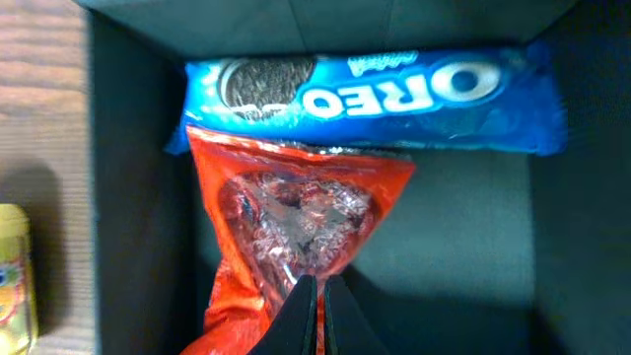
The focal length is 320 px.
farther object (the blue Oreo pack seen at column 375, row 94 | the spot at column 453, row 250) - the spot at column 453, row 250
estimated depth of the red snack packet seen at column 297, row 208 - 13.9 cm
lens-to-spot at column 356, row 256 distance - 18.5 cm
